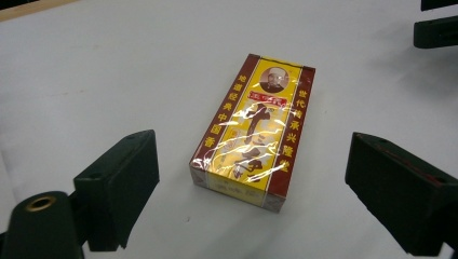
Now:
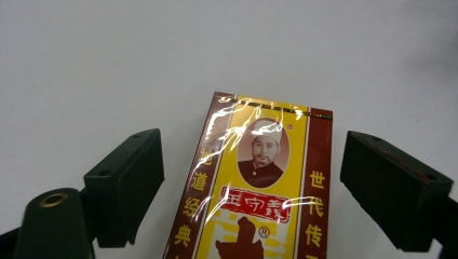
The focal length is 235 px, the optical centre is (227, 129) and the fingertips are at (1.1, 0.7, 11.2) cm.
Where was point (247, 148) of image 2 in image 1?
[265, 77]
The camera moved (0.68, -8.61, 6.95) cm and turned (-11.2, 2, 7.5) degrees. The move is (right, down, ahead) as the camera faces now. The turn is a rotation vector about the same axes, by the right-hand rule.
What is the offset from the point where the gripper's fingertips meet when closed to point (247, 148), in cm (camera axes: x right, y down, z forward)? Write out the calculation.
In image 1: (265, 77)
Lens distortion: small
With the camera's turn undone = (265, 77) rotated by (11.2, -2, -7.5) degrees = (248, 22)
Shift in y = 22 − 148 = -126 px
Pixels from centre = 22 − 129 = -107 px
Depth = (focal length × move down − pixels from centre × move ahead) ÷ shift = (235 × (-8.61) − (-107) × 6.95) ÷ (-126) = (-2023.35 − (-743.65)) ÷ (-126) = -1279.7 ÷ (-126) = 10.2 cm
Right of the camera = (x − centre x) × depth ÷ focal length = (247 − 227) × 10.2 ÷ 235 = 0.9 cm
Down from the camera = (y − centre y) × depth ÷ focal length = (148 − 129) × 10.2 ÷ 235 = 0.8 cm
From the fingertips = (right, down, depth) − fingertips = (0.9, 0.8, 10.2) − (1.1, 0.7, 11.2) = (-0.2, 0.1, -1.0) cm
If I closed now, would that point be between the fingertips? yes
